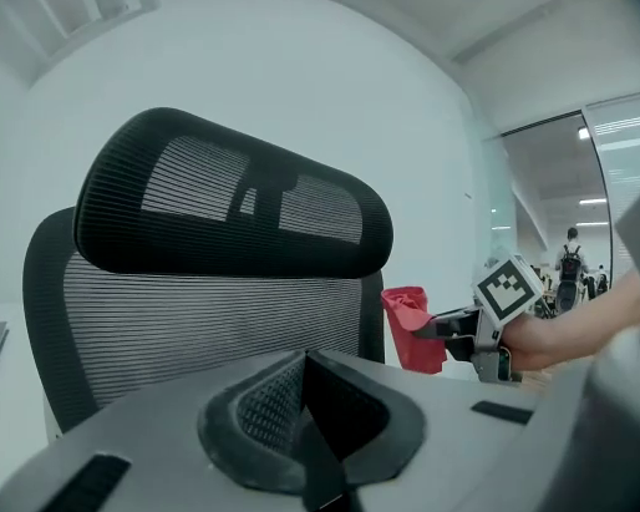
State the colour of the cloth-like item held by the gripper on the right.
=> Pinkish red.
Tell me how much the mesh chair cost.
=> Can't tell from the photo.
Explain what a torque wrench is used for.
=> It is used to tighten bolts or nuts to a specific torque.
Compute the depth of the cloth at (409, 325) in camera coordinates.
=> Around 27.2 centimeters
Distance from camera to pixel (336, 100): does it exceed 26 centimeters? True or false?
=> True
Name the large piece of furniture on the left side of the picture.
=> It is an office chair with a mesh back.
